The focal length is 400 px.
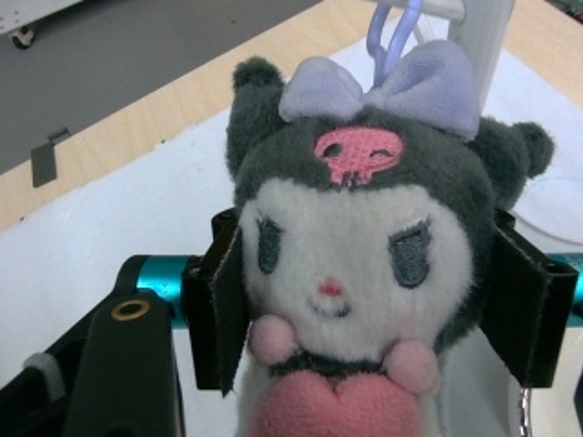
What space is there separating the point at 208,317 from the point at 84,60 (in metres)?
1.618

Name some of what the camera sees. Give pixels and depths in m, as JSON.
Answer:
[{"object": "white post", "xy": [485, 28], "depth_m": 0.131}, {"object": "plush toy", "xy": [359, 226], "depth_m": 0.061}]

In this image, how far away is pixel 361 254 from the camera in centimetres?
6.1

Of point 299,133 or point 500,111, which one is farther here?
point 500,111

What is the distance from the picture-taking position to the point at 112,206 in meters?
0.302

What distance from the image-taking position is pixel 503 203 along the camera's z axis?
3.36 inches

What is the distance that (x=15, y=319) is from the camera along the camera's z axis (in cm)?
27.7

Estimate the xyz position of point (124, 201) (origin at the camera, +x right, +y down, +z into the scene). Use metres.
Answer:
(-0.123, -0.013, 0.302)

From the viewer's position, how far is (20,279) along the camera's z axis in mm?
291

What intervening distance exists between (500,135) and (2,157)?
1534mm

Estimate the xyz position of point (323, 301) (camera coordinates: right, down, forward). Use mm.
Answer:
(5, 13, 63)

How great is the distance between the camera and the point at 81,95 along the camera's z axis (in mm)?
1334

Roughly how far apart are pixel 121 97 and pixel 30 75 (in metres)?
0.425

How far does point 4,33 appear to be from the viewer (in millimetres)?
1454

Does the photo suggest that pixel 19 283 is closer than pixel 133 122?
Yes

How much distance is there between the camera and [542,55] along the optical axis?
0.958 feet

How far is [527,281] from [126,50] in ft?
5.141

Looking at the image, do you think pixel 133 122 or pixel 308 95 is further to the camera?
pixel 133 122
